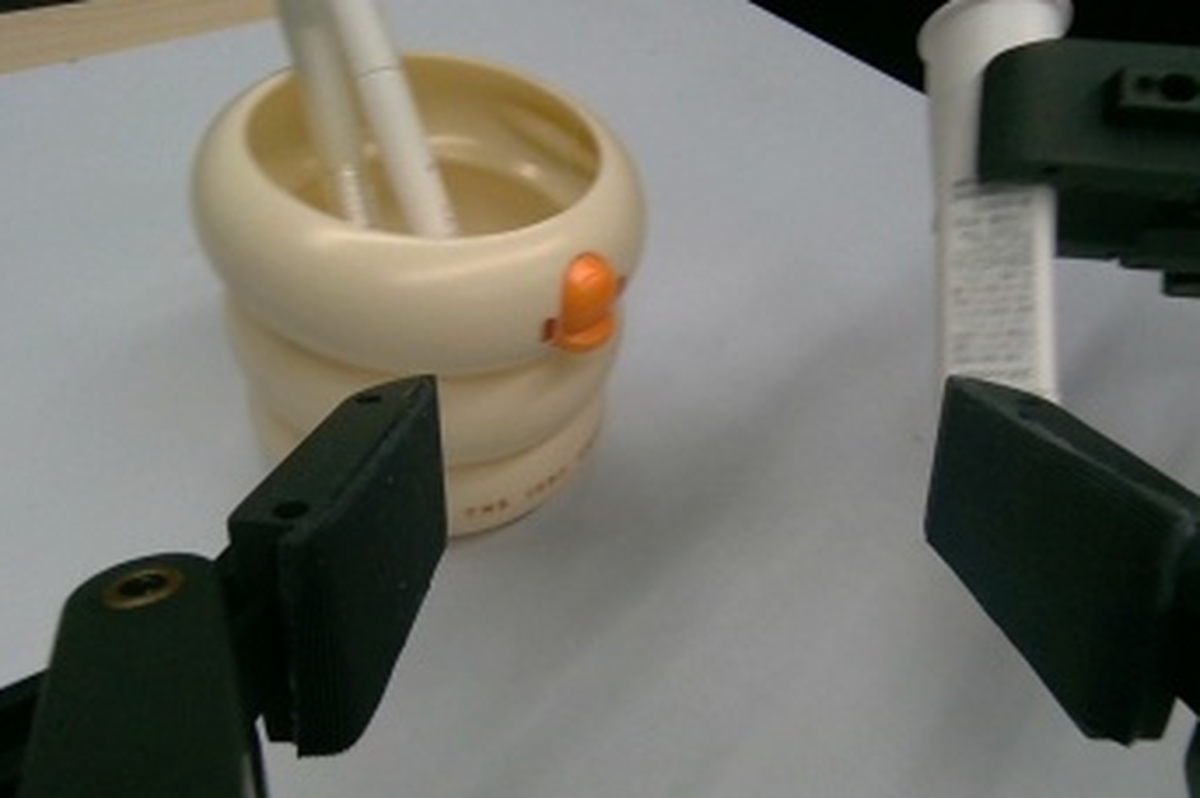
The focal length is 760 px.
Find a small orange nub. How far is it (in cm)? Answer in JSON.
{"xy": [593, 281], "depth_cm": 15.9}
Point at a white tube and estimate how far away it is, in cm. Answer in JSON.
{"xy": [991, 218], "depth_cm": 13.6}
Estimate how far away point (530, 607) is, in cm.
20.8
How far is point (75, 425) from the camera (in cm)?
21.8
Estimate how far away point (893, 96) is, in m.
0.463
